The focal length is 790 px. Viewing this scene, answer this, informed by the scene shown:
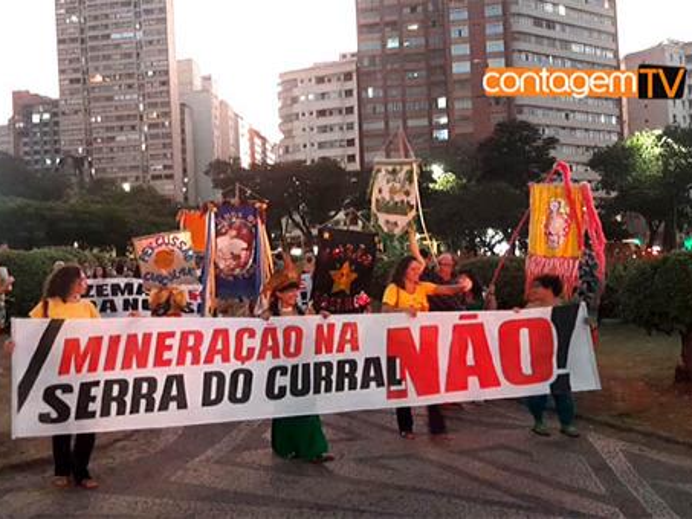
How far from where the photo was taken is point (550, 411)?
8887 mm

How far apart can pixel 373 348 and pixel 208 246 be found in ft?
10.9

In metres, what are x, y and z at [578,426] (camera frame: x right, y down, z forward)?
(2.31, 1.67, 8.05)

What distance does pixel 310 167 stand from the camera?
67.6 meters

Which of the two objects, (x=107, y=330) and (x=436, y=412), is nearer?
(x=107, y=330)

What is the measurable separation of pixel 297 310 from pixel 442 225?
5278 cm

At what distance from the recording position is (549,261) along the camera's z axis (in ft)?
34.7

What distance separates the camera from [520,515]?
5262 mm

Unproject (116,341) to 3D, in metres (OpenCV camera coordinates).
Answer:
(-1.78, 0.63, 6.06)

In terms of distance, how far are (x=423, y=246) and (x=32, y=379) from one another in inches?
587

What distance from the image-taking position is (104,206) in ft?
180

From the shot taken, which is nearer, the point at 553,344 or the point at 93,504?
the point at 93,504

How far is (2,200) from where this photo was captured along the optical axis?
49035mm

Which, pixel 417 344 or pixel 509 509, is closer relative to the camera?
pixel 509 509

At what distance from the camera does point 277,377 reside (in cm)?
657

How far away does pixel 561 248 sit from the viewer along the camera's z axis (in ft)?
33.9

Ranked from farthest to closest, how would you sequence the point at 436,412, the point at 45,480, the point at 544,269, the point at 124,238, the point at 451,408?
the point at 124,238
the point at 544,269
the point at 451,408
the point at 436,412
the point at 45,480

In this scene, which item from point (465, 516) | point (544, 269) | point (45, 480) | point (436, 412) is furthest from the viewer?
point (544, 269)

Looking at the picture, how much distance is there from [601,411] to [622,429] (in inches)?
30.5

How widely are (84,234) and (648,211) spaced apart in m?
42.4

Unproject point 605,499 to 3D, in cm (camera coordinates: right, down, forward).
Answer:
(180, 167, 561)

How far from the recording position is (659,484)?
5996 mm

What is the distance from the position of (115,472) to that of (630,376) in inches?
277
